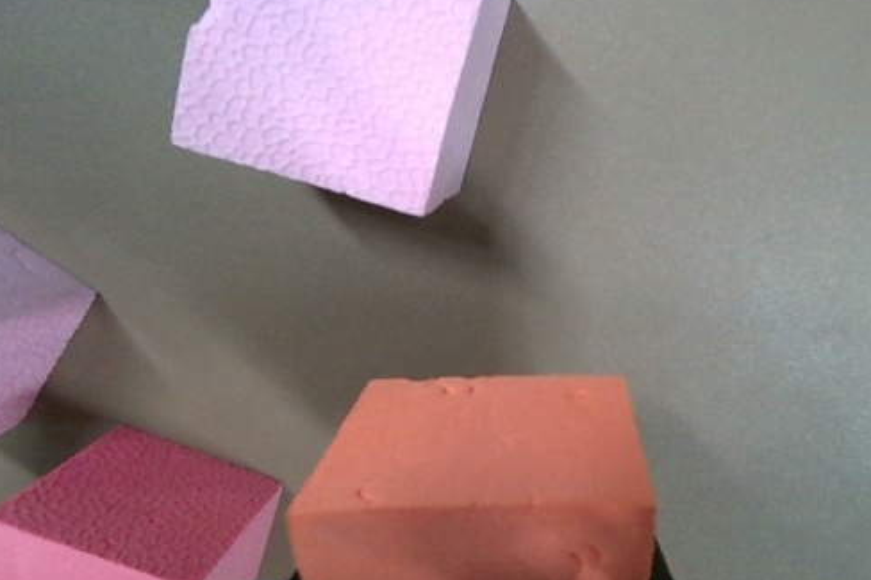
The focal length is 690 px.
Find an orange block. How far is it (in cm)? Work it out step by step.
Location: (473, 514)
Edge pixels: (295, 553), (652, 553)
Span in the image = 652 - 295 = 357 px
True span ≈ 5.7 cm
Distance = focal length · true span / span in the image = 690 · 5.7 / 357 = 11.0 cm
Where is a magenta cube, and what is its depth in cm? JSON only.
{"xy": [145, 523], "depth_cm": 20.2}
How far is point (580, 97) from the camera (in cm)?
20.7
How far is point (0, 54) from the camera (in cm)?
21.1
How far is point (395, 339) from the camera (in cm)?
22.7
